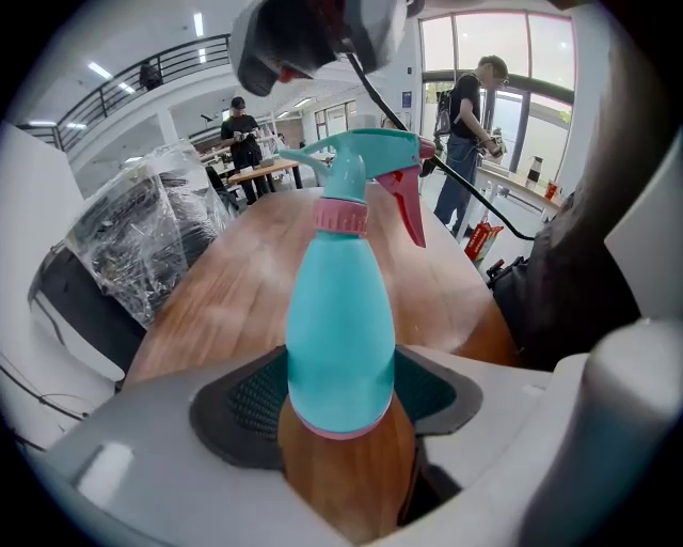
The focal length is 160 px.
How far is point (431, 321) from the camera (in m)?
0.178
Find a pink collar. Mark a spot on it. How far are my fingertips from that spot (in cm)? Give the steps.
Where the fingertips would meet: at (351, 344), depth ≈ 11.0 cm
Pink collar: at (339, 217), depth ≈ 7.2 cm
Ahead = object depth − fingertip depth = 7.2 − 11.0 = -3.8 cm
Right of the fingertips ≈ -0.8 cm
Down from the fingertips ≈ -7.8 cm
Distance = √(ahead² + right² + down²) = √((-3.8)² + (-0.8)² + (-7.8)²) = 8.7 cm
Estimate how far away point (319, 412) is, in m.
0.077
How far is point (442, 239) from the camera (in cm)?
29.4
